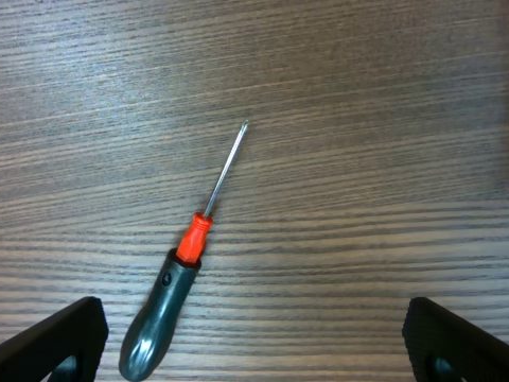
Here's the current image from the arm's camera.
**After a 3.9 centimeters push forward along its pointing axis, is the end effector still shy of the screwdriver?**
yes

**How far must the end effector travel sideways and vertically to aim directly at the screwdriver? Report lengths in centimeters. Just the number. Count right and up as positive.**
-5.3, -6.8

